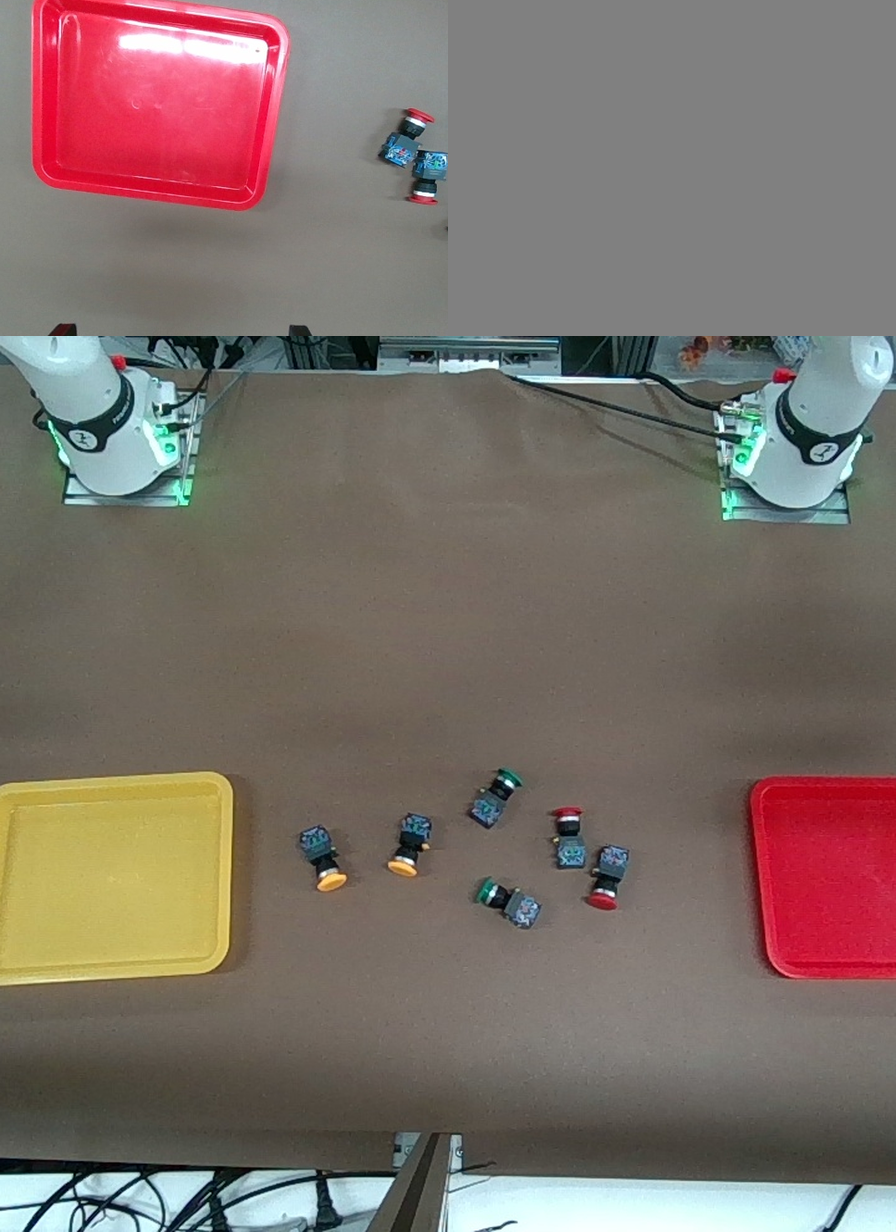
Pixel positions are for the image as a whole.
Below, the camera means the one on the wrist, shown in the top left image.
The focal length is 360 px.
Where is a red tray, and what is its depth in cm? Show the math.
Location: (46, 92)
Edge pixels: (33, 83), (277, 115)
Apparent span = √((277 - 33)² + (115 - 83)²) = 246 px
Physical span ≈ 33.2 cm
Distance from the camera = focal length × physical span / apparent span = 360 × 33.2 / 246 = 48.6 cm
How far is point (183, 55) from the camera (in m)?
0.491
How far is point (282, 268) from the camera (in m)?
0.579
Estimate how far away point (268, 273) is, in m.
0.582
